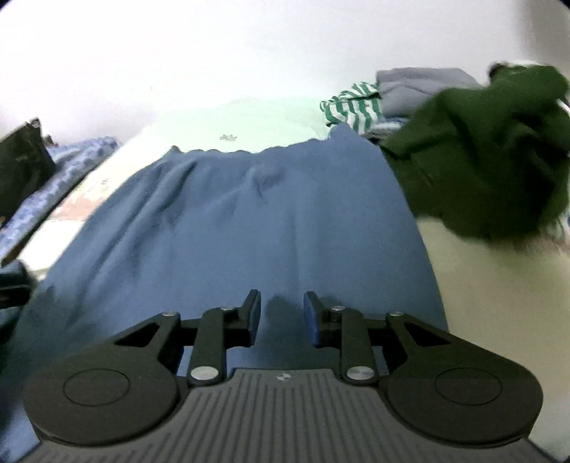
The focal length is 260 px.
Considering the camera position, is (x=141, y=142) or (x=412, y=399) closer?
(x=412, y=399)

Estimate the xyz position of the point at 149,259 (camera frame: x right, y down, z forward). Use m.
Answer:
(-0.123, 0.026, 0.220)

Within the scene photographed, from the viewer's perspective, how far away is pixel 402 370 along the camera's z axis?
5.4 cm

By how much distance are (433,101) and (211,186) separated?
25.2 centimetres

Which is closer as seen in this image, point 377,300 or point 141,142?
point 377,300

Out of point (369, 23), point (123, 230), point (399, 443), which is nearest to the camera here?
point (399, 443)

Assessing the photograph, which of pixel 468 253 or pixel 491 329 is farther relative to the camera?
pixel 468 253

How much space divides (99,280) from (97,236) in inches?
2.96

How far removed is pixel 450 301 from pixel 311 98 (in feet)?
1.527

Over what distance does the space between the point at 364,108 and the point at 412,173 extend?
0.545ft

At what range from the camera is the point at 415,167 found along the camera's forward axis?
9.33 inches

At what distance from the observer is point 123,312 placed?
0.178 metres

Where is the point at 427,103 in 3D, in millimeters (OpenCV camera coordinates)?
(143, -127, 216)

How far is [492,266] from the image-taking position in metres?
0.194

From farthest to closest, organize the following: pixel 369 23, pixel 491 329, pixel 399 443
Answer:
pixel 369 23
pixel 491 329
pixel 399 443

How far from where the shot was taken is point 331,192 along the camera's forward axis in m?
0.250

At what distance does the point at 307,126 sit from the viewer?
42.0 cm

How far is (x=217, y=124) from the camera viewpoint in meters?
0.462

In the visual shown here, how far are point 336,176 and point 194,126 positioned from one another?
34.2 centimetres

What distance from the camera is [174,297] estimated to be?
189 millimetres

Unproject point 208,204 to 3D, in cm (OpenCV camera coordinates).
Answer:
(-7.9, -2.7, 26.8)

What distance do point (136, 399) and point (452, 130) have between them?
276 mm

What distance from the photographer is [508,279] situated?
0.595ft
